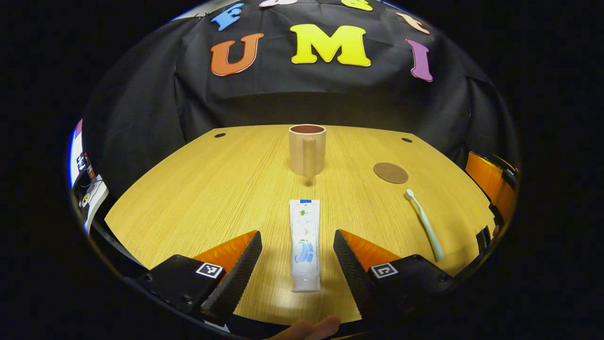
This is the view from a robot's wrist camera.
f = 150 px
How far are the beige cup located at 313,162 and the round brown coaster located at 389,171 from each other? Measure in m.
0.20
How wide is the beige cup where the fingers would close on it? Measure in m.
0.07
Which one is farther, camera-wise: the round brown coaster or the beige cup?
round brown coaster
